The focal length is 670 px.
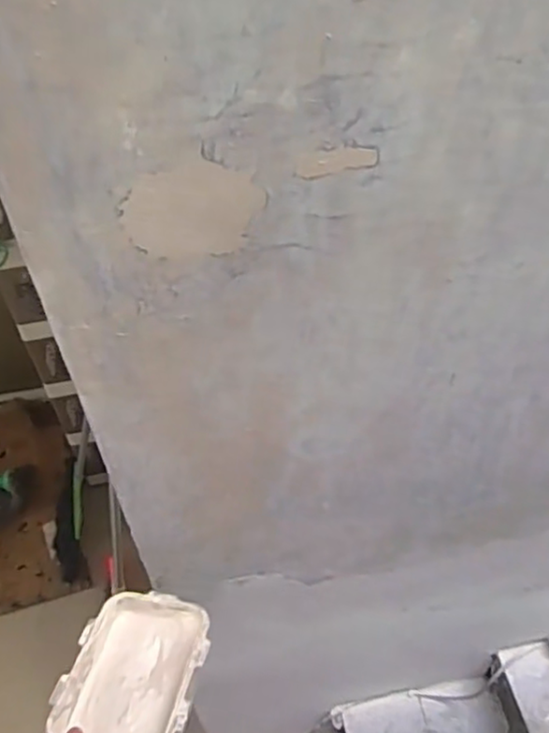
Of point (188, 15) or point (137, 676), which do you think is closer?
point (188, 15)

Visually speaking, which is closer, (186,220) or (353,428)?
(186,220)

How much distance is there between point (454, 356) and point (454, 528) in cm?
34.1

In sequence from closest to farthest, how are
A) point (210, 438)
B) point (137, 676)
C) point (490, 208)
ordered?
point (490, 208), point (137, 676), point (210, 438)

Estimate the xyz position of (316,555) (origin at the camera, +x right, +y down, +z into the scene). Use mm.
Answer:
(52, 237, 837)

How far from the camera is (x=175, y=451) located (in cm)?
61.0

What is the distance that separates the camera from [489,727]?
1.276 metres

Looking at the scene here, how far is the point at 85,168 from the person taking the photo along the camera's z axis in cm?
39.4

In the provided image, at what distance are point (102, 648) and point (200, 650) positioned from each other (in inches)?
3.59

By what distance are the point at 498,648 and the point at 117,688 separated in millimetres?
931

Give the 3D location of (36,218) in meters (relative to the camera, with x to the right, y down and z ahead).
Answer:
(-0.146, -0.091, 0.407)

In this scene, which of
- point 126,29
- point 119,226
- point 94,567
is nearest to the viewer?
point 126,29

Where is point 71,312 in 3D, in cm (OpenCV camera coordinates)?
(-14.2, -3.8, 46.4)

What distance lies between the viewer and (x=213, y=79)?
0.373 meters

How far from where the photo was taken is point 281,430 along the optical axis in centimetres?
61.8

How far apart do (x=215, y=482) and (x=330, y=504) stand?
15.7 cm

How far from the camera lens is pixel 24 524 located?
1975 millimetres

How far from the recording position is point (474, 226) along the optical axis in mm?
494

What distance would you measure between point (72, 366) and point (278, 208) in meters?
0.198

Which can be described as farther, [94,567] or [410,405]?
[94,567]

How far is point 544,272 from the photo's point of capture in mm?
540

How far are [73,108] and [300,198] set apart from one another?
15.1cm

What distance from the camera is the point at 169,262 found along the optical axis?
1.496 feet
